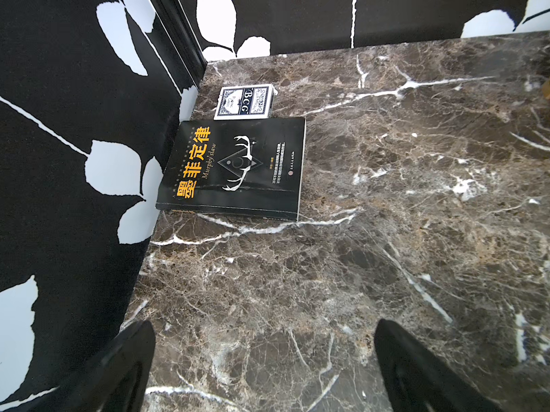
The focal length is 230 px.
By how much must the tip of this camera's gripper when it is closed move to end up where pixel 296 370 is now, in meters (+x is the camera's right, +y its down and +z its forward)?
(0.027, 0.110, 0.147)

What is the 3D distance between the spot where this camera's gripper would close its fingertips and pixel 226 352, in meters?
0.201

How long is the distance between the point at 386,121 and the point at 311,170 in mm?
125

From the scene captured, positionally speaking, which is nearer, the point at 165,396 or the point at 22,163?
the point at 22,163

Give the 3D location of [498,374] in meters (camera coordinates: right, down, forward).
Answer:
(0.198, 0.140, 0.220)

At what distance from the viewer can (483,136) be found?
302 millimetres

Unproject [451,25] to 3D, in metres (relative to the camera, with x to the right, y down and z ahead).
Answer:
(0.270, -0.260, 0.363)

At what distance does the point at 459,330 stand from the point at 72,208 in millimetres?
428

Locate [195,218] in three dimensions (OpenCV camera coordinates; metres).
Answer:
(-0.116, 0.016, 0.328)

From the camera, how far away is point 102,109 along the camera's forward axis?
0.929 feet

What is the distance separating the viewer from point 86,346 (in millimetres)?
279

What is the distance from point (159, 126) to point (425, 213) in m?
0.411

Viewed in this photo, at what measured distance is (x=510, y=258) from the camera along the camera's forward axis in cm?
25.1

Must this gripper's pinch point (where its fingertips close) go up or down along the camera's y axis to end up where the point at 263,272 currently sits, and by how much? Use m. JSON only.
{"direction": "down", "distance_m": 0.028}

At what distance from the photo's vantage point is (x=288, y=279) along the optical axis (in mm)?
277

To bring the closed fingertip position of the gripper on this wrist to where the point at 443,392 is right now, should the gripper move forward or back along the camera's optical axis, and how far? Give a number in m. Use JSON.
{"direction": "back", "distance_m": 0.029}

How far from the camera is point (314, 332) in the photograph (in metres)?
0.254

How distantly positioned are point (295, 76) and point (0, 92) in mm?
366

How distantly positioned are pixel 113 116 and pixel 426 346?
17.36 inches

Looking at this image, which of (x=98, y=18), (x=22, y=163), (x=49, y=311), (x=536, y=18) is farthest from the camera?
(x=536, y=18)

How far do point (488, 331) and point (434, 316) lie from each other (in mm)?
44

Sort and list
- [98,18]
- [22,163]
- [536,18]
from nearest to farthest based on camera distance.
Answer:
[22,163] < [98,18] < [536,18]

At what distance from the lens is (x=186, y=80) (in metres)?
0.451

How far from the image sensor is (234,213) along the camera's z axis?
1.008ft

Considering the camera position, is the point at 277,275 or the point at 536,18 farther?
the point at 536,18

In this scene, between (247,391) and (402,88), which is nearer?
(247,391)

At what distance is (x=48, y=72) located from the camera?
0.223 m
